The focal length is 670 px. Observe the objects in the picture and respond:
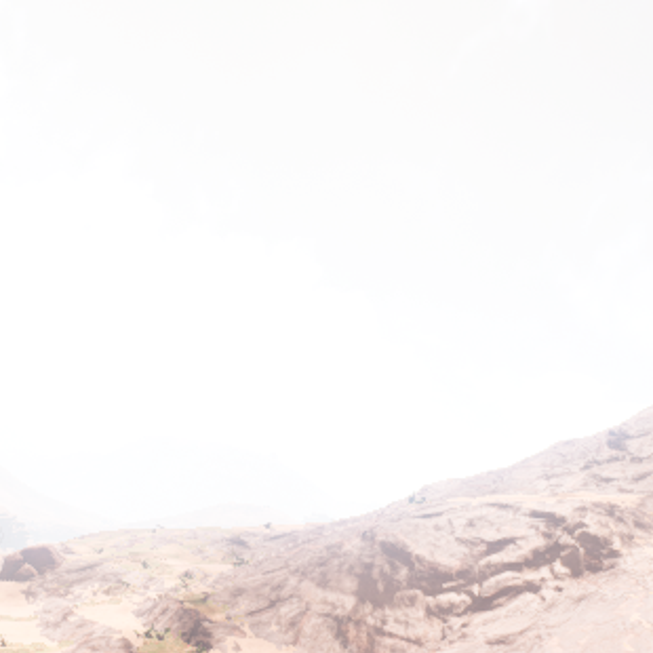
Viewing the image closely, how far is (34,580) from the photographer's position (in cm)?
3821

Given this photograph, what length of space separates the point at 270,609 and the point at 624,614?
1262cm

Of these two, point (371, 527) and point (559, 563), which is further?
point (371, 527)

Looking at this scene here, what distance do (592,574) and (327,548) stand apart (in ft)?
36.5

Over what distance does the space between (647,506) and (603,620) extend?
38.9ft

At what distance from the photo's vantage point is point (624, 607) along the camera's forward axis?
65.4 feet

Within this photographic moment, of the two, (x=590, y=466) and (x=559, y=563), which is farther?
(x=590, y=466)

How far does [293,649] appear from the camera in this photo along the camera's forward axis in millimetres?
23671

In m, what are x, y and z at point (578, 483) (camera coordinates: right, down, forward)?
(12.47, 8.40, 37.30)

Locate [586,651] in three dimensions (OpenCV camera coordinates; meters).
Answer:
(6.45, 8.47, 18.17)

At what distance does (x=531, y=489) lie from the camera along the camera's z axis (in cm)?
3832

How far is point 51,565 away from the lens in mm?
40439

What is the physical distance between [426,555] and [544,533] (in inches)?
173

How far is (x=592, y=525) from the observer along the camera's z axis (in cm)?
2523

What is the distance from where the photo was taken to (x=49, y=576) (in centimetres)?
3862

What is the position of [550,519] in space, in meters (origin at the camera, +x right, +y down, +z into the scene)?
(7.75, 7.13, 25.70)

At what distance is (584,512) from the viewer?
25864 millimetres

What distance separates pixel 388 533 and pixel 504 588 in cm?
657

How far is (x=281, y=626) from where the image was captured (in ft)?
81.8

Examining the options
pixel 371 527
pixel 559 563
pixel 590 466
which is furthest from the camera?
pixel 590 466

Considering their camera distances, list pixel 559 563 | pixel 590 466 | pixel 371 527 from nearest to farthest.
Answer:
1. pixel 559 563
2. pixel 371 527
3. pixel 590 466

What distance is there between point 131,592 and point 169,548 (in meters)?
13.0
